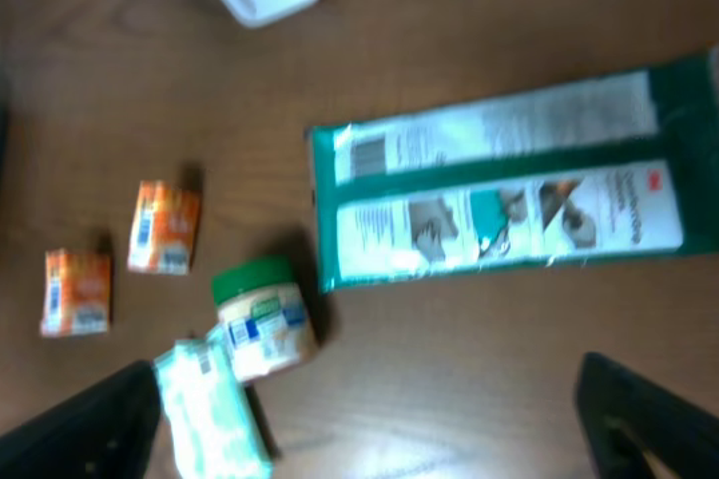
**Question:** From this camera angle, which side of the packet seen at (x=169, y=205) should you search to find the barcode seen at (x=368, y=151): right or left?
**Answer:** Right.

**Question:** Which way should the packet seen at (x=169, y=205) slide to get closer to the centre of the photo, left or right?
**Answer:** Right.

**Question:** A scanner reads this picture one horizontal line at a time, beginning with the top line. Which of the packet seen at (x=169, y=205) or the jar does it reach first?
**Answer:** The packet.

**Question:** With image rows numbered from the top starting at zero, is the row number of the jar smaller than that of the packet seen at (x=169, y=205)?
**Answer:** No.

